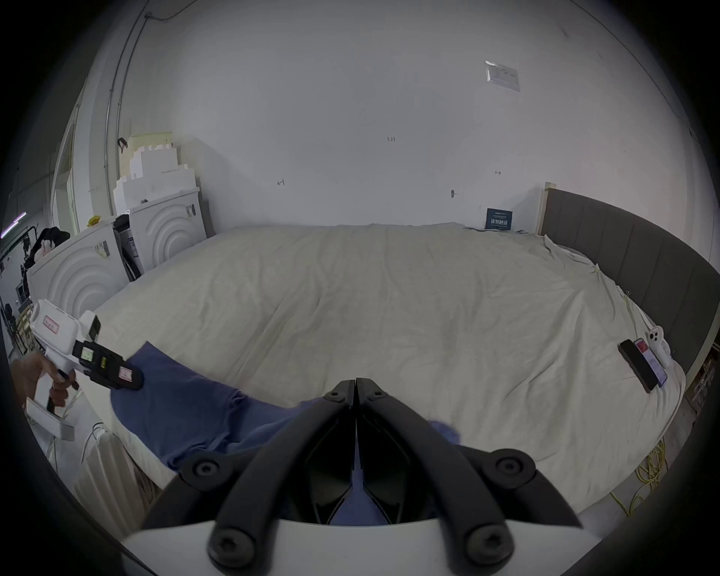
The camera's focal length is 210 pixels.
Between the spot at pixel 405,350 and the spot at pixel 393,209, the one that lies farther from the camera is the spot at pixel 393,209.
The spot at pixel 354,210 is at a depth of 114.6 cm.
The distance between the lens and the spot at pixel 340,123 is 91.3 cm.
